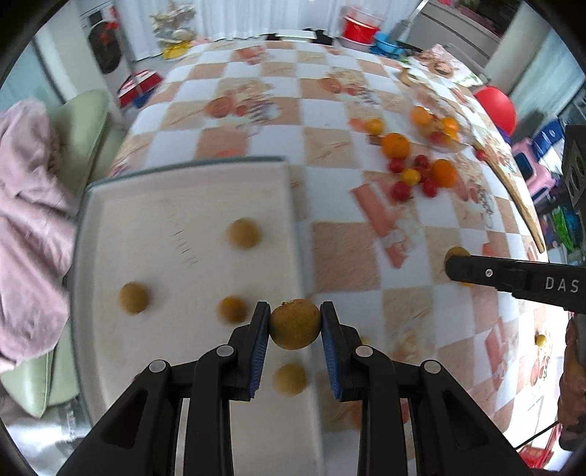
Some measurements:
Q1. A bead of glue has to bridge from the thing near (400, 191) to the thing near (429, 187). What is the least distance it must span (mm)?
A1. roughly 28 mm

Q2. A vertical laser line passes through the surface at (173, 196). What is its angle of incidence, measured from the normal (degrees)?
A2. roughly 3°

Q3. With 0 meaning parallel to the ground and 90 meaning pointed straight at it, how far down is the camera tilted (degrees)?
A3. roughly 69°

